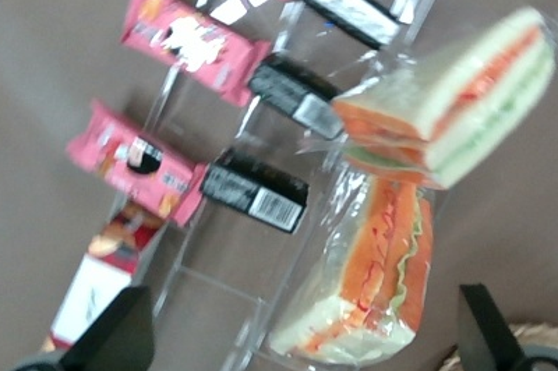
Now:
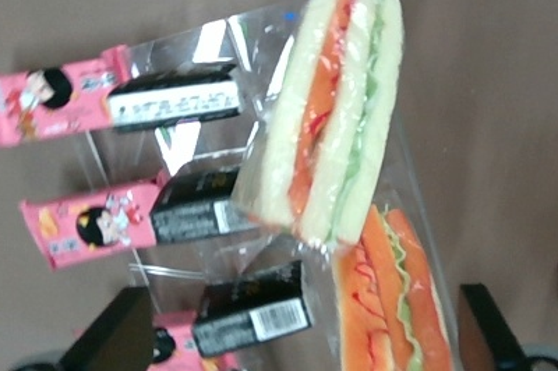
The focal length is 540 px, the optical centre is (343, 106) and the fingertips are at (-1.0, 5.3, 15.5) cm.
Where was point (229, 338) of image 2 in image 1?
[231, 193]
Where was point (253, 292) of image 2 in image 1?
[269, 176]
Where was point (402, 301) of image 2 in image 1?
[405, 259]
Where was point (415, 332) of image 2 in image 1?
[405, 283]
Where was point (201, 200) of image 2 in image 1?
[301, 84]
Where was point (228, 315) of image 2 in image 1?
[244, 177]
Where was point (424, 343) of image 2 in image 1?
[409, 294]
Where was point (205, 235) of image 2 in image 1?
[282, 109]
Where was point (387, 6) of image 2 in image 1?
[545, 64]
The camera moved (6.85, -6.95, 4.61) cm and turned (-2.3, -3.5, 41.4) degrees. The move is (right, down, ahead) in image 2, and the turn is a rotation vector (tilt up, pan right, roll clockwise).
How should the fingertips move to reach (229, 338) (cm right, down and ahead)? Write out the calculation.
Same point in image 1: (231, 193)
Lens distortion: small
With the camera's turn undone = (231, 193) rotated by (2.3, 3.5, -41.4) degrees = (339, 212)
Shift in y = 212 - 338 = -126 px
Pixels from centre = 212 - 106 = 106 px
Depth = (focal length · move down - pixels from centre · move ahead) / shift = (540 · (-6.95) - 106 · 4.61) / (-126) = (-3753 - 488.66) / (-126) = -4241.66 / (-126) = 33.7 cm
Right of the camera = (x - centre x) · depth / focal length = (229 - 343) · 33.7 / 540 = -7.1 cm
Down from the camera = (y - centre y) · depth / focal length = (338 - 106) · 33.7 / 540 = 14.5 cm
From the fingertips = (right, down, depth) - fingertips = (-7.1, 14.5, 33.7) - (-1.0, 5.3, 15.5) = (-6.1, 9.2, 18.2) cm
Between the fingers? no
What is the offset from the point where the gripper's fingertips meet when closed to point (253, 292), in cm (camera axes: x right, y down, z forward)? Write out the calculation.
Same point in image 1: (269, 176)
Lens distortion: small
With the camera's turn undone = (269, 176) rotated by (2.3, 3.5, -41.4) degrees = (356, 175)
Shift in y = 175 - 292 = -117 px
Pixels from centre = 175 - 106 = 69 px
Depth = (focal length · move down - pixels from centre · move ahead) / shift = (540 · (-6.95) - 69 · 4.61) / (-117) = (-3753 - 318.09) / (-117) = -4071.09 / (-117) = 34.8 cm
Right of the camera = (x - centre x) · depth / focal length = (253 - 343) · 34.8 / 540 = -5.8 cm
Down from the camera = (y - centre y) · depth / focal length = (292 - 106) · 34.8 / 540 = 12.0 cm
From the fingertips = (right, down, depth) - fingertips = (-5.8, 12.0, 34.8) - (-1.0, 5.3, 15.5) = (-4.8, 6.7, 19.3) cm
Between the fingers? no
